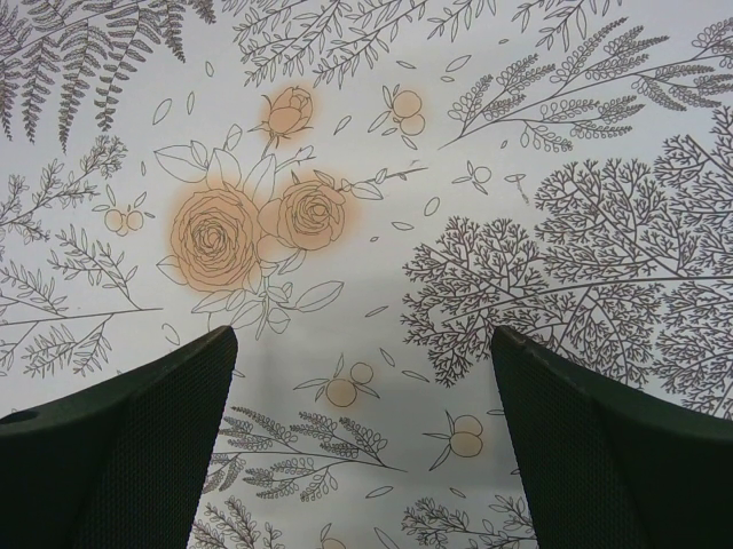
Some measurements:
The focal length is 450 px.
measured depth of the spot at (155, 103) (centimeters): 18.2
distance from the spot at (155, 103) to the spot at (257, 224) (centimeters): 6.8
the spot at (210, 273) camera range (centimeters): 17.7
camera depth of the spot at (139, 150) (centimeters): 18.4
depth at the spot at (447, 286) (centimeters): 15.6
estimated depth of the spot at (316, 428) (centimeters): 16.8
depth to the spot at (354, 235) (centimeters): 16.4
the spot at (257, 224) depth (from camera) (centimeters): 17.2
